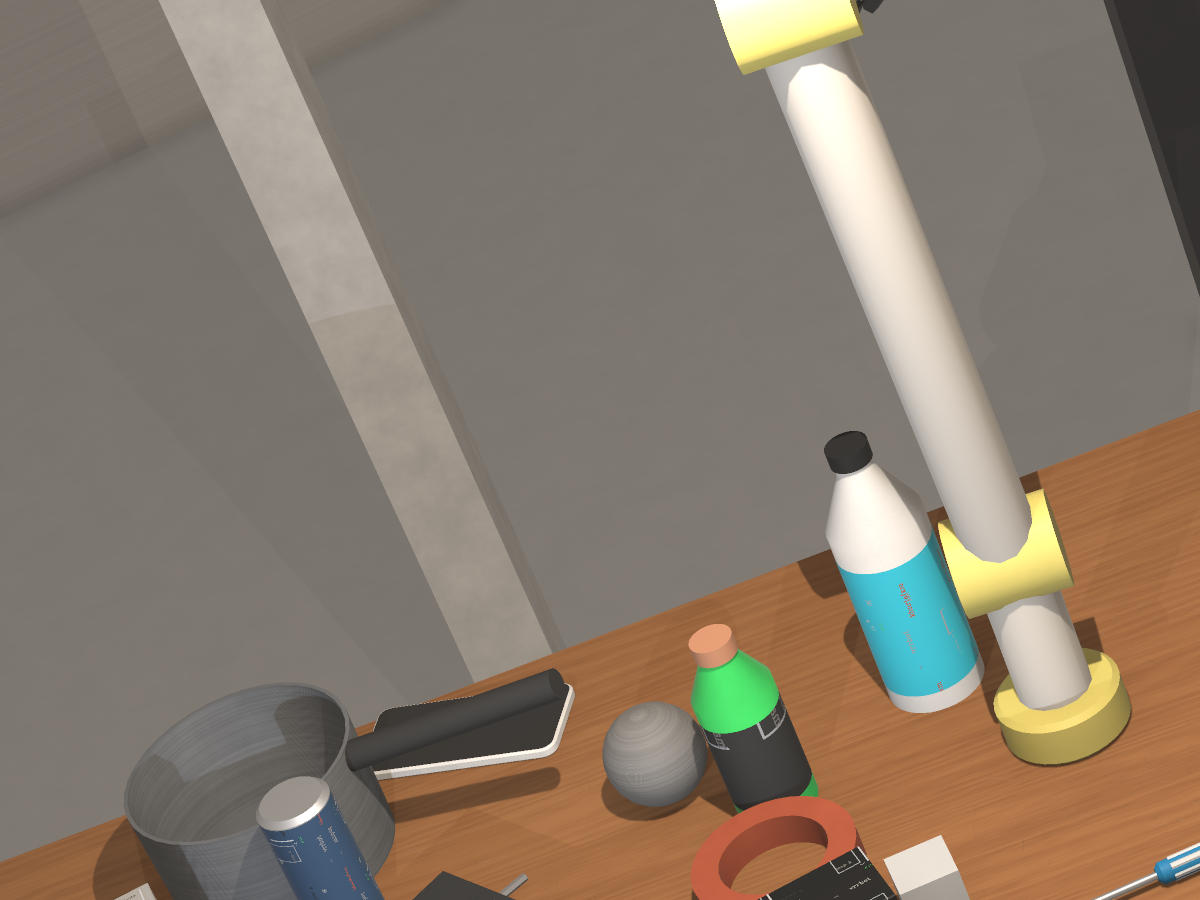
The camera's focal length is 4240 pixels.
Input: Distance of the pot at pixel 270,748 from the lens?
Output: ~3.06 m
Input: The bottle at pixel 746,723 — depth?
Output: ~2.80 m
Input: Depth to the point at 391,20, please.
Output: ~6.20 m
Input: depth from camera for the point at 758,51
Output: ~2.38 m
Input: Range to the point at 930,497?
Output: ~4.77 m
